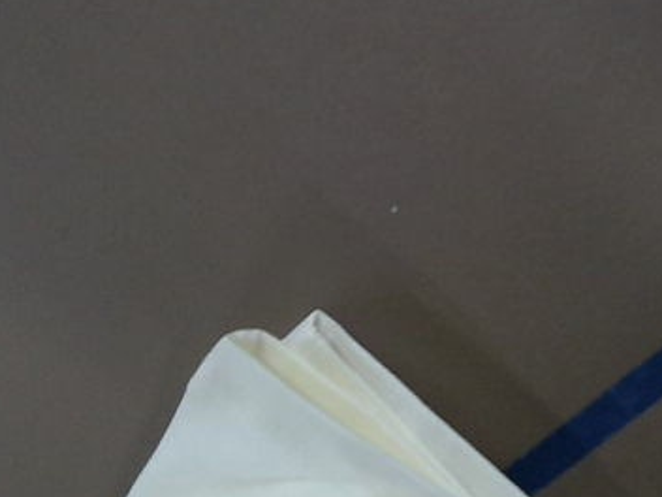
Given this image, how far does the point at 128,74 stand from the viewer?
0.26m

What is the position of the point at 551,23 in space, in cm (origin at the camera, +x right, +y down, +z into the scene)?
(5.6, -5.7, 21.6)

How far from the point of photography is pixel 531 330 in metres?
0.23

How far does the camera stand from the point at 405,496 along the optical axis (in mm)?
236

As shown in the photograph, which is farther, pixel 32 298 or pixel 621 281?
pixel 32 298

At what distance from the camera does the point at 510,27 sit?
21.9 cm

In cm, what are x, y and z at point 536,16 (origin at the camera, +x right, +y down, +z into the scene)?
(5.3, -5.9, 21.6)

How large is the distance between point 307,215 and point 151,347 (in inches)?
2.55

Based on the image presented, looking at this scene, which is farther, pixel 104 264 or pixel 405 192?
pixel 104 264

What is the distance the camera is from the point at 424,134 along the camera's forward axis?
231mm

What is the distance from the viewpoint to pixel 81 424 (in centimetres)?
28.0

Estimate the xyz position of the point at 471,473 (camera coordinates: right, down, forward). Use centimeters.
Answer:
(3.7, 5.9, 23.3)

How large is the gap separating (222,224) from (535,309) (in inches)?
3.60

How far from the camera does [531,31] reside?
21.7 cm

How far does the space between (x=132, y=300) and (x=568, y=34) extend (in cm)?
14.8

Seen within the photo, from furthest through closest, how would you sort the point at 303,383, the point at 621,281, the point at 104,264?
the point at 104,264 → the point at 303,383 → the point at 621,281

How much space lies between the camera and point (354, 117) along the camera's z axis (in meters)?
0.24

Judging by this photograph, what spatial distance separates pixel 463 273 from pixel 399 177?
31mm

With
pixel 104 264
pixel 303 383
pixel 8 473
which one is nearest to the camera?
pixel 303 383

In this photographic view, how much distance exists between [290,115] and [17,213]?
0.10 m

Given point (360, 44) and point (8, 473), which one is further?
point (8, 473)

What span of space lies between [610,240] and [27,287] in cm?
17.7

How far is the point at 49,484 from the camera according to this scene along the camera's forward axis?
0.29 metres
